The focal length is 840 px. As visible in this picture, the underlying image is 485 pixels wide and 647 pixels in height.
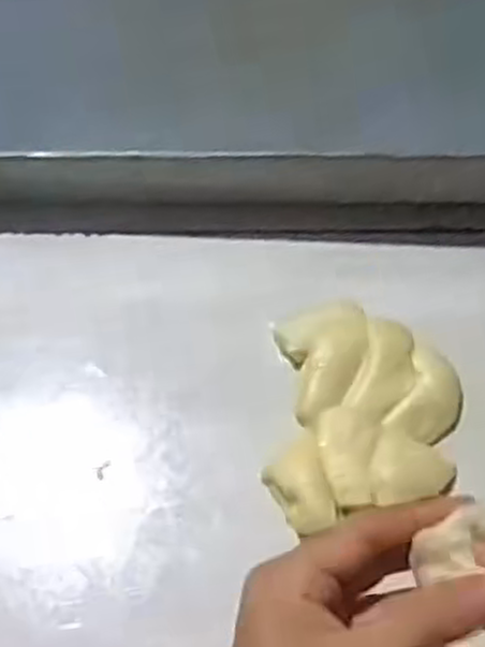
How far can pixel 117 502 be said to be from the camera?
0.466 metres

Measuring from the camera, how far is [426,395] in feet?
1.571

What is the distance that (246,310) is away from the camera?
529 mm

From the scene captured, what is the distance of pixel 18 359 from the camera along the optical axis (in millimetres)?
513

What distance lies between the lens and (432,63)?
621mm

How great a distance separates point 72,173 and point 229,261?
0.132 meters

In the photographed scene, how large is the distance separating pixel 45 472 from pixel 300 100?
0.331m

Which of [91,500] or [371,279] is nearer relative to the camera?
[91,500]

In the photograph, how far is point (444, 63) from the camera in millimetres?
617

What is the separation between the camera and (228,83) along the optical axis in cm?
65.2

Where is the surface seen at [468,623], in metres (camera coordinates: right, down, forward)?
(0.078, 0.103, 0.275)

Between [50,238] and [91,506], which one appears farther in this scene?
[50,238]

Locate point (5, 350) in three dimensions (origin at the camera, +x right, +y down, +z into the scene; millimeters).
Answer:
(-143, 18, 516)

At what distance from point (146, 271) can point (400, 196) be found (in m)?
0.173

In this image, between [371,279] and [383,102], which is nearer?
[371,279]

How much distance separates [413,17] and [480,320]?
0.833 feet

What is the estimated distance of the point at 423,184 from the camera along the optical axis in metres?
0.564

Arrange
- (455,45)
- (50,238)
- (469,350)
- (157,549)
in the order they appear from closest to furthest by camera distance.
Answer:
(157,549), (469,350), (50,238), (455,45)

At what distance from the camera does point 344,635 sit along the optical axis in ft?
0.908

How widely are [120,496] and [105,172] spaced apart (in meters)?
0.234

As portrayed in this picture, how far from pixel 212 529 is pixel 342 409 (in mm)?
100

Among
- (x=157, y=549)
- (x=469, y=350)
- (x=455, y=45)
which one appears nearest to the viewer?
(x=157, y=549)

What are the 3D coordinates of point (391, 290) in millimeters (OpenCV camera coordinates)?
(90, -19, 519)
